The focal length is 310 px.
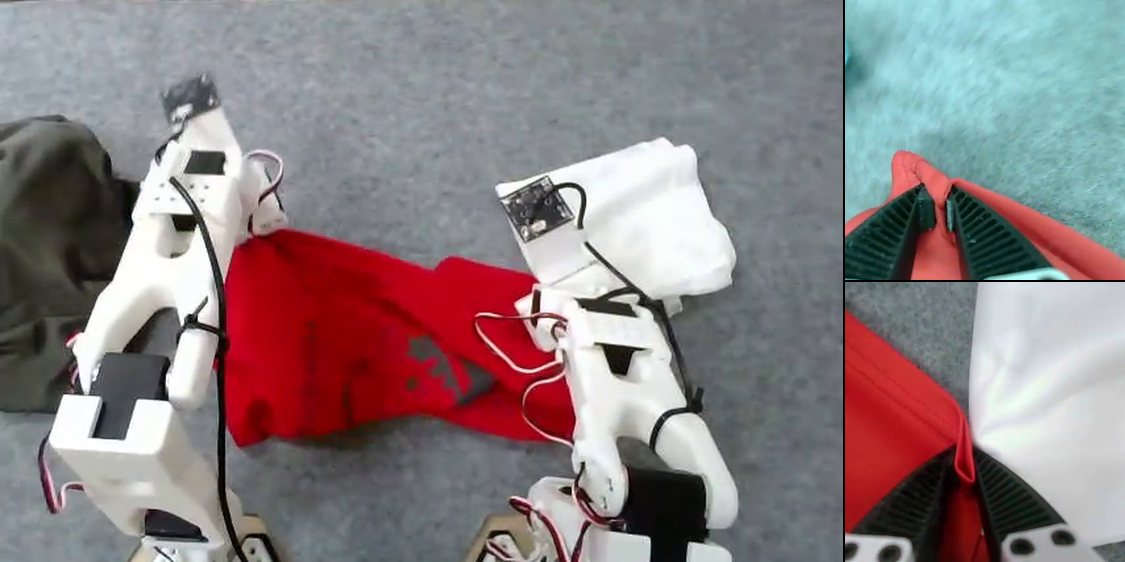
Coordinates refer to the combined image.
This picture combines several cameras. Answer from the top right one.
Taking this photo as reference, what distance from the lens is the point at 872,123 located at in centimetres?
14.6

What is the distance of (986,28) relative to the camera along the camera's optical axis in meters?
0.151

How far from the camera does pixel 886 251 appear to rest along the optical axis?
3.37 inches

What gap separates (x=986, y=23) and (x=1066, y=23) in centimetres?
4.1

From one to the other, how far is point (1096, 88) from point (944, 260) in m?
0.116

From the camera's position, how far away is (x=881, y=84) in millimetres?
144

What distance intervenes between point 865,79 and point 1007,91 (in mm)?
71

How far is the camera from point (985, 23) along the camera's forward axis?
15.0cm

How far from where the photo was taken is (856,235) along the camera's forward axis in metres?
0.089

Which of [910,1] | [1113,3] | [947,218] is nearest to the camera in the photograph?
[947,218]

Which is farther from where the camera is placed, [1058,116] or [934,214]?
[1058,116]

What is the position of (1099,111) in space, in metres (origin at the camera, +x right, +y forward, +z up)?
(0.061, 0.173, 0.015)

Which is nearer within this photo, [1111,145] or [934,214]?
[934,214]

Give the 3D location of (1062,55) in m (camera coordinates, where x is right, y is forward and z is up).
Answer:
(0.039, 0.162, 0.043)

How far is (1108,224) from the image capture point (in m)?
0.187

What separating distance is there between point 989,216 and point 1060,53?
97mm

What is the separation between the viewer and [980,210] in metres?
0.108
